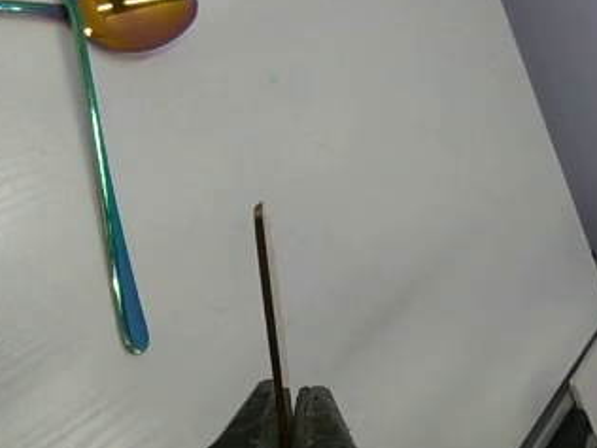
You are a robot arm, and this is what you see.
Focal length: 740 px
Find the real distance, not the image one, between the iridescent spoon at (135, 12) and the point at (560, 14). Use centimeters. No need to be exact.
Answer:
46
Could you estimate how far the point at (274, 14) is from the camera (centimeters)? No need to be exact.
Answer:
41
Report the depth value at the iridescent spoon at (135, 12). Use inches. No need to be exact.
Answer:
12
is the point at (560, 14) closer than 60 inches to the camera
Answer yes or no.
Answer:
yes
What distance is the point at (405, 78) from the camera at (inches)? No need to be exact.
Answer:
19
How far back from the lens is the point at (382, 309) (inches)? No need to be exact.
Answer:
16
